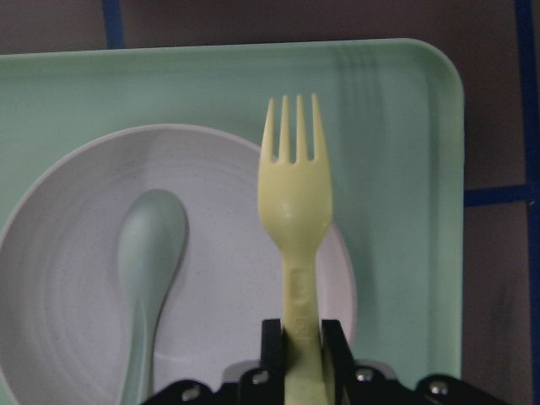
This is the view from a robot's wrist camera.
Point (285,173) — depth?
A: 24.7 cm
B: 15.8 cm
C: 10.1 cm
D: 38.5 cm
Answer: B: 15.8 cm
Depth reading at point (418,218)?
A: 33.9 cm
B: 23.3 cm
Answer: B: 23.3 cm
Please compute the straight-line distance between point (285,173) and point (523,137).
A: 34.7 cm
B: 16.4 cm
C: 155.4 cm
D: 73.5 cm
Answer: B: 16.4 cm
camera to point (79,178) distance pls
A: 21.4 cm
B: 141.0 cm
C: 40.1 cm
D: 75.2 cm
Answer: A: 21.4 cm
